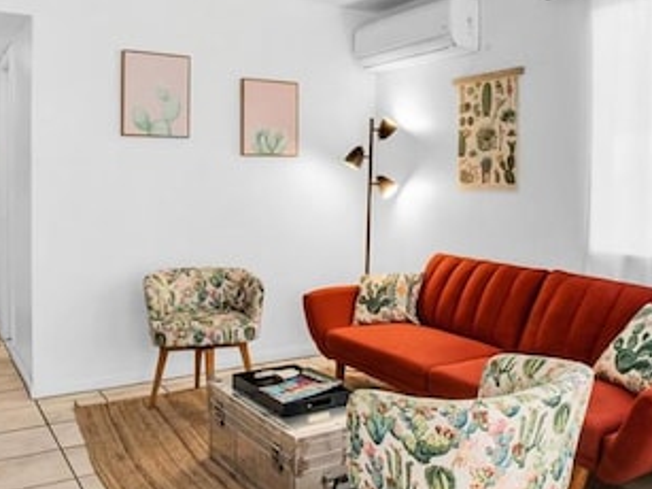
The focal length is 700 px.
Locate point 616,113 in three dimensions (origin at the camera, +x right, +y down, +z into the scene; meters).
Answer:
(1.48, -0.66, 3.50)

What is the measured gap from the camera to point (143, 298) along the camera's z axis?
4.53m

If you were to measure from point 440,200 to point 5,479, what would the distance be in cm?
299

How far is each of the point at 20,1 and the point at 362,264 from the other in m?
2.90

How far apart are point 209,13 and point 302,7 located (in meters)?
0.72

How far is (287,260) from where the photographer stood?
5.05m

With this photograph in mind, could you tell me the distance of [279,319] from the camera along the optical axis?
506cm

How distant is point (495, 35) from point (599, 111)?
955mm

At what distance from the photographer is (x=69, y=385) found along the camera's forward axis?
4329 millimetres

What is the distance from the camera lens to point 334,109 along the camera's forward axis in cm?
514

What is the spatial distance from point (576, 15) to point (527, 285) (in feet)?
4.87

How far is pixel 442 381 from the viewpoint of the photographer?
10.5 ft

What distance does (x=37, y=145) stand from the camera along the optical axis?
13.6 feet

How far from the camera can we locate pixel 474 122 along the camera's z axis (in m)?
4.39

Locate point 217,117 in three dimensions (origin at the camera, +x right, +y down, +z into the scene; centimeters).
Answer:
(-72, -85, 469)

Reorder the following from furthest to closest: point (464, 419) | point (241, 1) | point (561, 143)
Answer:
point (241, 1)
point (561, 143)
point (464, 419)

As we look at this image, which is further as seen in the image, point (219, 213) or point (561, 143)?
point (219, 213)

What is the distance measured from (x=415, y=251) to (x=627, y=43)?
2044mm

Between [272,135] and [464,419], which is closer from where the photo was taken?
[464,419]

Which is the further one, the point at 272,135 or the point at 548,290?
the point at 272,135

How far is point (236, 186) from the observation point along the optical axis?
189 inches

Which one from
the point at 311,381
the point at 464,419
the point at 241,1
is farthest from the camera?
the point at 241,1

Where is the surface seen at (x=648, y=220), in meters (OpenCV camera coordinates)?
(1.58, -0.12, 3.39)
